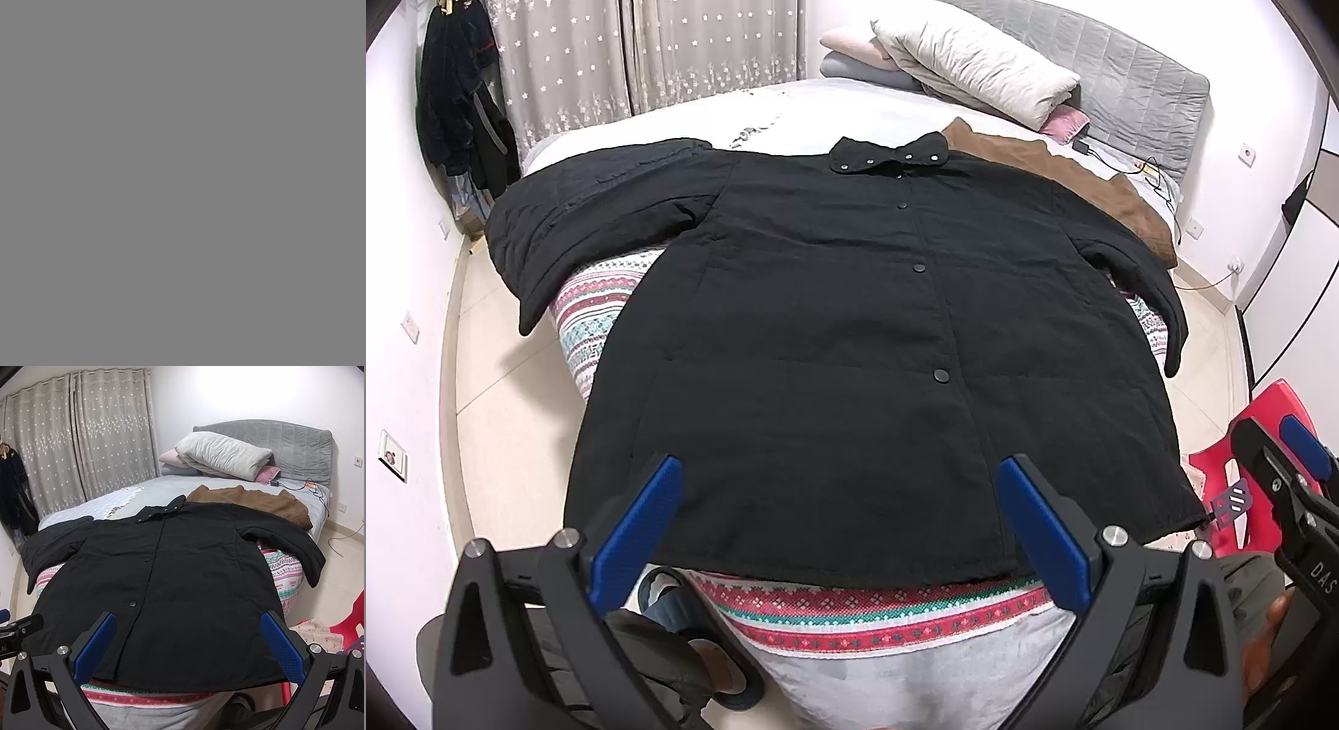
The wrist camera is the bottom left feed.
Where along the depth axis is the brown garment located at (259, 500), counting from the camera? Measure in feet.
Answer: 2.3 feet
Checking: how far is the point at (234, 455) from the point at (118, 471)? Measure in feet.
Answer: 6.0 feet
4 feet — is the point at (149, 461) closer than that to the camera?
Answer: no
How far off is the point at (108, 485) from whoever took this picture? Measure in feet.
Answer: 7.7 feet
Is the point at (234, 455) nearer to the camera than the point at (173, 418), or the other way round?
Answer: the point at (234, 455)
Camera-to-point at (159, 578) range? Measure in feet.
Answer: 1.3 feet
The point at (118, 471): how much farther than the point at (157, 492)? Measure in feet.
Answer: 3.9 feet
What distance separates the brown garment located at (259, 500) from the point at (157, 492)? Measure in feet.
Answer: 2.4 feet
